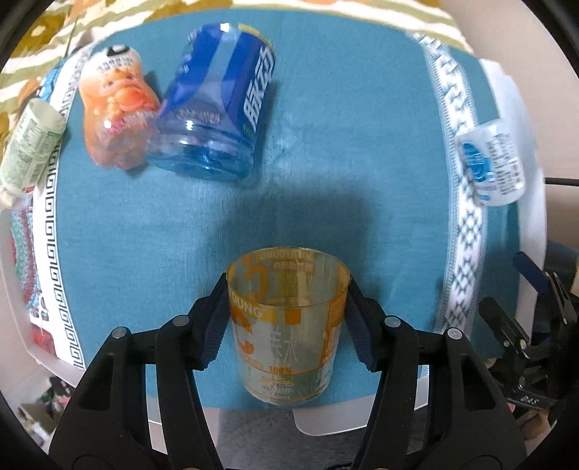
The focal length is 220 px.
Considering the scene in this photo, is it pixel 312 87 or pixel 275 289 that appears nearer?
pixel 275 289

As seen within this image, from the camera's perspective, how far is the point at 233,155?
0.107 meters

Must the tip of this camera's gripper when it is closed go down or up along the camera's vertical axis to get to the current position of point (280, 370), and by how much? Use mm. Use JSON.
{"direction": "down", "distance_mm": 30}

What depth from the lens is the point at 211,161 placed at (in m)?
0.105

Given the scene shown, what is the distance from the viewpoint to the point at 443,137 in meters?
0.169

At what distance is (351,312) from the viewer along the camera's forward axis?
8.9 cm

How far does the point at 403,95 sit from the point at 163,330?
23.9 centimetres

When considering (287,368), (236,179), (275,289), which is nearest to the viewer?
(287,368)

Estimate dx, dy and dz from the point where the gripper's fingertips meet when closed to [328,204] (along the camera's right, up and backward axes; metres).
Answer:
(0.030, 0.047, -0.029)

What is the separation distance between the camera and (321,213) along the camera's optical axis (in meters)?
0.159

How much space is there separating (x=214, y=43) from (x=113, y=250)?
170 millimetres

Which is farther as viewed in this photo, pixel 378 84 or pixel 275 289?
pixel 378 84

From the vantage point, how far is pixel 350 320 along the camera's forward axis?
0.090 metres

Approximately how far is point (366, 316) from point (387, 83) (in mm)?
193

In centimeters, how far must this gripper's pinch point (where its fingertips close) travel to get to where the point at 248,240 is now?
4.2

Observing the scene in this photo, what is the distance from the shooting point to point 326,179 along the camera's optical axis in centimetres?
15.8

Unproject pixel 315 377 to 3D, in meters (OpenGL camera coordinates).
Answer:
(0.013, -0.074, -0.086)

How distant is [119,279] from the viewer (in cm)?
14.4

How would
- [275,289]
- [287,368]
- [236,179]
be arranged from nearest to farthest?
[287,368]
[275,289]
[236,179]

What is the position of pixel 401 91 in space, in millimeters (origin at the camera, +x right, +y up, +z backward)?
(106, 122, -163)

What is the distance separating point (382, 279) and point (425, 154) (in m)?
0.117

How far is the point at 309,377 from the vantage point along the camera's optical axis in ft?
0.276

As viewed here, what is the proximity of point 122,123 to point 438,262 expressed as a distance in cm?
26.6

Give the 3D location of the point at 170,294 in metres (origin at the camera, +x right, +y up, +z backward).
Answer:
(-0.091, -0.057, -0.150)

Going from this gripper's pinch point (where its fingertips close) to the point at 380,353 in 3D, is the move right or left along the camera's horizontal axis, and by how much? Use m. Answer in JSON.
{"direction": "right", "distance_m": 0.032}

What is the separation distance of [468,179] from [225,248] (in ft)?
0.791

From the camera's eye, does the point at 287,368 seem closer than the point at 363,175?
Yes
